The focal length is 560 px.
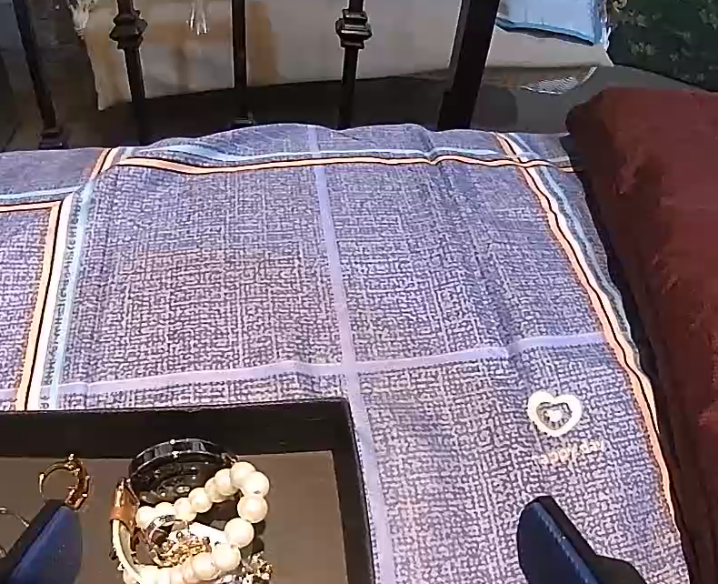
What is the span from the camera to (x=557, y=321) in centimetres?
29.0

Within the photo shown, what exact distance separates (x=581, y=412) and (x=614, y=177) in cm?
16.5

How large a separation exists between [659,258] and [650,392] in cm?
7.3

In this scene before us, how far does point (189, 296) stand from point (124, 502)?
126 mm

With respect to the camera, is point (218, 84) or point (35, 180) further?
point (218, 84)

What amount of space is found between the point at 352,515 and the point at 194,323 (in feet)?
0.425

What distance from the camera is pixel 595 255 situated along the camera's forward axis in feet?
1.077

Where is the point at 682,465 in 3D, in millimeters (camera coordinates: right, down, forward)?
(157, 78, 226)

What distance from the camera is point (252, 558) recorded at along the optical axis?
0.626 feet

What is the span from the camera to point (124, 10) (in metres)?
0.466

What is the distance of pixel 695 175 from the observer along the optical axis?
294 mm

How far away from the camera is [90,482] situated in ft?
0.695

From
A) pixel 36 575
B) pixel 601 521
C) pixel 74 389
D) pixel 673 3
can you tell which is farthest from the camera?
pixel 673 3

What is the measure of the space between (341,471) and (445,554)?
5.7 centimetres

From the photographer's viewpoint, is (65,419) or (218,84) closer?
(65,419)

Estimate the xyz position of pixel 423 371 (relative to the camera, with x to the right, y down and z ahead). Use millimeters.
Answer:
(32, 38, 271)

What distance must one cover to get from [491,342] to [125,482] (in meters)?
0.187

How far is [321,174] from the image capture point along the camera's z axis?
13.90 inches

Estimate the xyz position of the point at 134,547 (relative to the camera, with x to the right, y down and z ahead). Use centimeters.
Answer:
(-8.3, 9.6, 18.3)

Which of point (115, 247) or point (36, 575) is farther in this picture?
point (115, 247)

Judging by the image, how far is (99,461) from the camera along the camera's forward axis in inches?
8.61

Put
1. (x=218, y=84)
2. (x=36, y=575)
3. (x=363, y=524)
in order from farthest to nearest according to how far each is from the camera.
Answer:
(x=218, y=84) → (x=363, y=524) → (x=36, y=575)

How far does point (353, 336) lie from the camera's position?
0.280 metres
